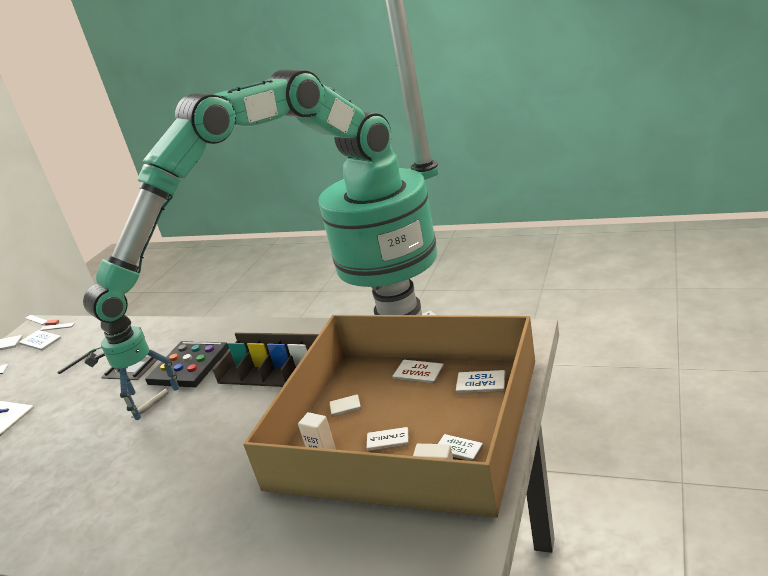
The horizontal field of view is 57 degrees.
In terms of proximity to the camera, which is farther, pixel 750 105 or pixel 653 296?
pixel 750 105

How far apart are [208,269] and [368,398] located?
297.6 centimetres

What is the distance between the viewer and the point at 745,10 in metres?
3.229

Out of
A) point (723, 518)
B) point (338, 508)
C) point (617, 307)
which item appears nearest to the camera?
point (338, 508)

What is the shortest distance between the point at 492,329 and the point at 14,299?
2891 mm

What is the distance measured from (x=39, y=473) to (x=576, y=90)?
3043 millimetres

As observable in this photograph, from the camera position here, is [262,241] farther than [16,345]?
Yes

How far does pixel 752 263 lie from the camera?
3.257 metres

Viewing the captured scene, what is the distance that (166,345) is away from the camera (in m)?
2.099

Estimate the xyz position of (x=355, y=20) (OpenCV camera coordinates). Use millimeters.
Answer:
(-154, -1444, 3824)

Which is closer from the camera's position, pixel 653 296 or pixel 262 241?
pixel 653 296

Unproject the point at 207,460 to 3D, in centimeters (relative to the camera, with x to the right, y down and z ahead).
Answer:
(-39.8, 38.9, 159.7)

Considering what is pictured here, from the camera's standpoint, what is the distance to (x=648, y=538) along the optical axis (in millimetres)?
2085

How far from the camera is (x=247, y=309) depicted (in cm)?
385.0

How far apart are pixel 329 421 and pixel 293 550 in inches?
13.97

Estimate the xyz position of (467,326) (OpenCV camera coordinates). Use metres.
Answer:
(0.197, 0.091, 1.674)

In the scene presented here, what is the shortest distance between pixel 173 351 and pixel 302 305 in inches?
69.33

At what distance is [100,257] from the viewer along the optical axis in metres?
4.973

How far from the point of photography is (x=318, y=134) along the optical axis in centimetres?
425.2

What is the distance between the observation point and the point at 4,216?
11.663ft

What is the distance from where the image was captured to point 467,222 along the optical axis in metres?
4.238

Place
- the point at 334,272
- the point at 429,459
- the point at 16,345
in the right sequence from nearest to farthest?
1. the point at 429,459
2. the point at 16,345
3. the point at 334,272

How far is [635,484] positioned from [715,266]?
1.460m
